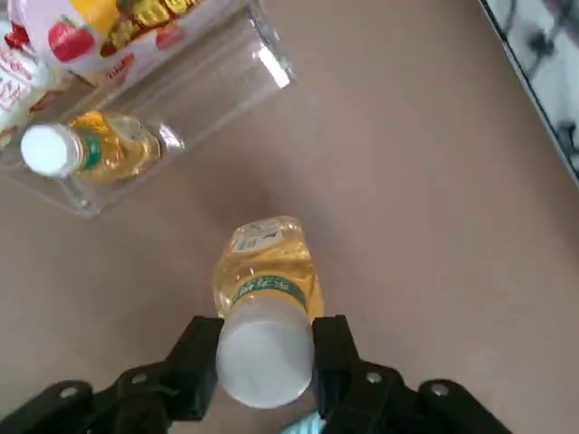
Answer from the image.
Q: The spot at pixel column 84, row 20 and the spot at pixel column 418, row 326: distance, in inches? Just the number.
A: 19.7
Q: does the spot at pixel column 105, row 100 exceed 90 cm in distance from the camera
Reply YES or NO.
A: NO
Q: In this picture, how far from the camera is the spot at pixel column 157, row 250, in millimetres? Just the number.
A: 463
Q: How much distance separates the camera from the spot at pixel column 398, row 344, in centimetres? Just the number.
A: 49.7
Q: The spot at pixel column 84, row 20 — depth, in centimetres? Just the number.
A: 24.6
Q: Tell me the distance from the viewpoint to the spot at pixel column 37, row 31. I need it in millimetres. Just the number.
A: 246
